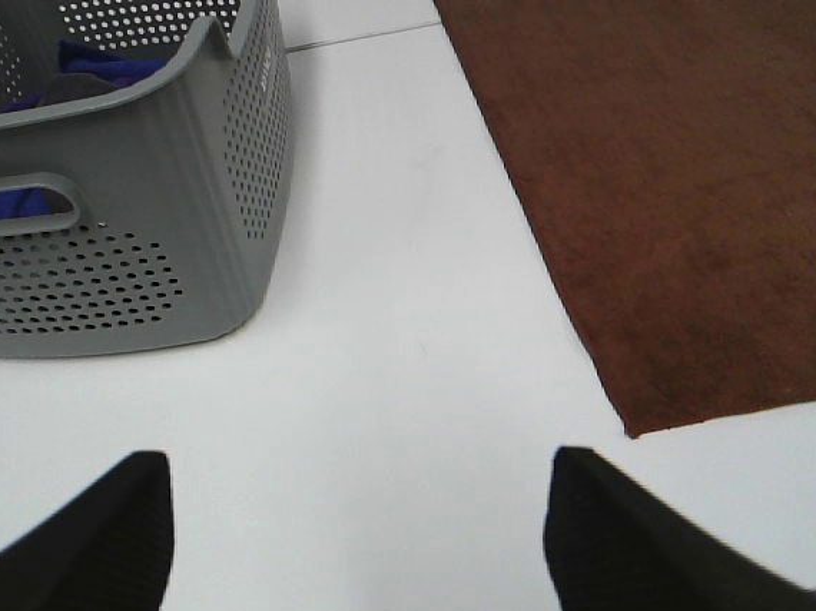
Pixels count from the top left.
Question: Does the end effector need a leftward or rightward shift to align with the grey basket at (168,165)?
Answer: Left.

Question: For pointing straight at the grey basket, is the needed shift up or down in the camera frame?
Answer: Up.

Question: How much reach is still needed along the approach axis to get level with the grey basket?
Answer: 26.0 cm.

